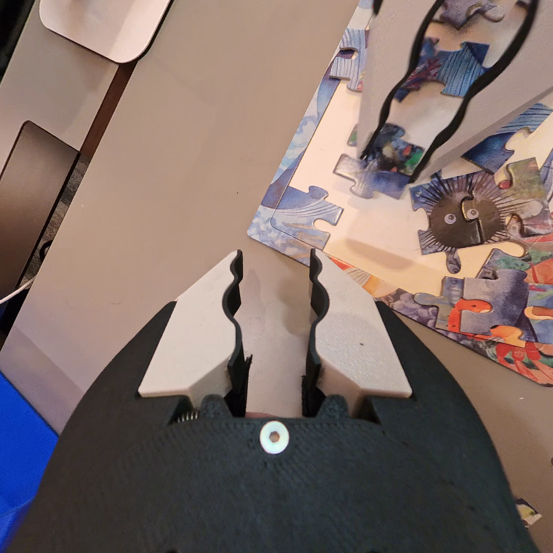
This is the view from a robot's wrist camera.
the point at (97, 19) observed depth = 232 mm.
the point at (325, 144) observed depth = 175 mm.
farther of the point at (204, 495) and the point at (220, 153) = The point at (220, 153).
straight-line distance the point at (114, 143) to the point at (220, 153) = 117 mm.
